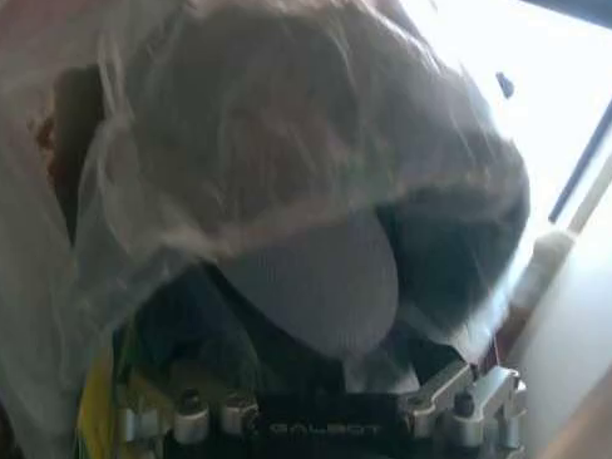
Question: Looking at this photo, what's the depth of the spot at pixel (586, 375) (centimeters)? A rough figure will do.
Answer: ~257 cm

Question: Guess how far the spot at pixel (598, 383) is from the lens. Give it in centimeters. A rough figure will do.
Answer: ~248 cm

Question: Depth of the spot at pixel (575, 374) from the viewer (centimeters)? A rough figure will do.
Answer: ~267 cm

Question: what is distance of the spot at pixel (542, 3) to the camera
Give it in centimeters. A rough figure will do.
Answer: ~267 cm

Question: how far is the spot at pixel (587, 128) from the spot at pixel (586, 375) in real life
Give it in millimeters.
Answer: ~1356 mm

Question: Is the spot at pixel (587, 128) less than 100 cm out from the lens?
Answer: No

